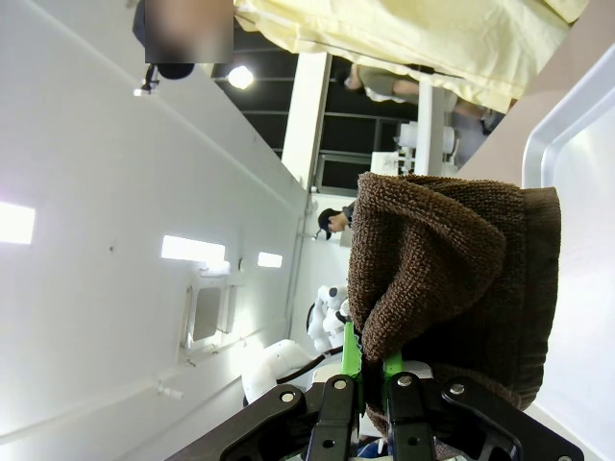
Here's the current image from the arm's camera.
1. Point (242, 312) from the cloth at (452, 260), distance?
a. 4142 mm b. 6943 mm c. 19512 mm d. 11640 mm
a. 4142 mm
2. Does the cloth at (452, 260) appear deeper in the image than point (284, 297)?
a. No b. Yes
a. No
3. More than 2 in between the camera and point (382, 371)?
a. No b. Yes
b. Yes
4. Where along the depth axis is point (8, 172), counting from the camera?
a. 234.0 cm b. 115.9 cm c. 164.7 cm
b. 115.9 cm
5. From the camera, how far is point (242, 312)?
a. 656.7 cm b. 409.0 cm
b. 409.0 cm
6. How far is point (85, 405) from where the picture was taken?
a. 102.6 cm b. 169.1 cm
b. 169.1 cm
